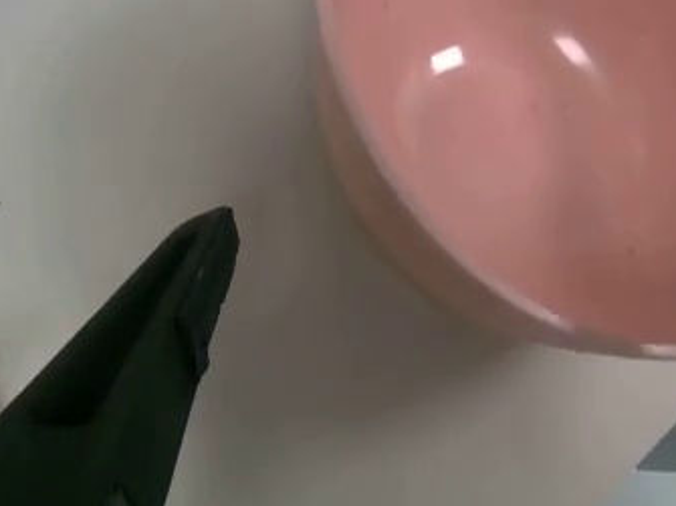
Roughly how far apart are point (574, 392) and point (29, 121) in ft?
0.606

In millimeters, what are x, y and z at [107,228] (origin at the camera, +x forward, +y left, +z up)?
(195, 62, 7)

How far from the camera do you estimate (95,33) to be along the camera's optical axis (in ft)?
0.694

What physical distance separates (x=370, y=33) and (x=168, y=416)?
0.441 ft

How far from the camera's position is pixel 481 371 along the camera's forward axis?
0.206 meters

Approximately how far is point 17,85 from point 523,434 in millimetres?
182

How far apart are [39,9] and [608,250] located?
0.187 meters

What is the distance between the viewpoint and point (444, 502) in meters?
0.192

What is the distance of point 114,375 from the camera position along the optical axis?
94 millimetres

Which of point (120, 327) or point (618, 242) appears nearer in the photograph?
point (120, 327)

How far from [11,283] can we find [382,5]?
0.419 ft

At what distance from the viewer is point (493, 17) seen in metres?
0.218

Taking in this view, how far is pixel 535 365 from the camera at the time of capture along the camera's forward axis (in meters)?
0.210

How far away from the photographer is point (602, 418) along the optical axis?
21.1 centimetres

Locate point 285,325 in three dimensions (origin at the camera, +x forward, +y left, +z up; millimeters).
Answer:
(197, 14, -21)

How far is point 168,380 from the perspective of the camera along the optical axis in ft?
0.337

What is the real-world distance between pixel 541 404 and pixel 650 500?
986 mm

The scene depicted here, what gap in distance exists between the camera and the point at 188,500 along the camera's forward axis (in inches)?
7.01

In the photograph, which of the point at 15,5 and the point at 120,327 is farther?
the point at 15,5

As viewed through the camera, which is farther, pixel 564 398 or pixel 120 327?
pixel 564 398

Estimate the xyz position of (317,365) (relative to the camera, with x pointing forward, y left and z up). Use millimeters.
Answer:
(196, 5, -33)
